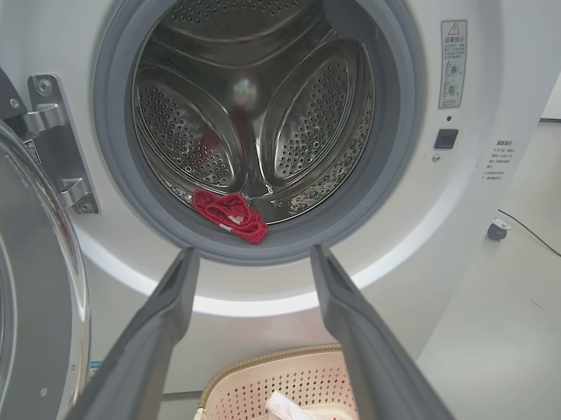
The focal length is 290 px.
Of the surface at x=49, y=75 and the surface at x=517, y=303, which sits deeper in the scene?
The surface at x=517, y=303.
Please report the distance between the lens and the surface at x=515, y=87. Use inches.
10.6 in.
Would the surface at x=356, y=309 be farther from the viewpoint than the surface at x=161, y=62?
No.
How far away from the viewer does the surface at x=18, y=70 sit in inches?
7.7 in.
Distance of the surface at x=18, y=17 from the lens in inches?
7.0 in.
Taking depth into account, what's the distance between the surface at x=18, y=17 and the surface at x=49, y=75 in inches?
1.7 in.
